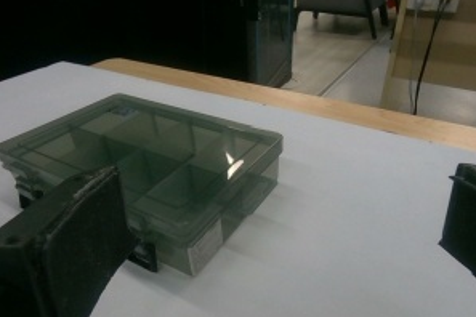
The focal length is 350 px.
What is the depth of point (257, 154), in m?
0.27
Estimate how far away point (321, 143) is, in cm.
37.3
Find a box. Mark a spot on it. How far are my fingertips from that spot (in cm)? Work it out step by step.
Where the fingertips would meet: pixel (288, 212), depth ≈ 11.2 cm
Box: pixel (194, 159), depth ≈ 27.3 cm
Ahead = object depth − fingertip depth = 27.3 − 11.2 = 16.1 cm
Right of the fingertips ≈ -6.0 cm
Down from the fingertips ≈ -3.0 cm
Distance = √(ahead² + right² + down²) = √(16.1² + (-6.0)² + (-3.0)²) = 17.4 cm
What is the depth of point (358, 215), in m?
0.28
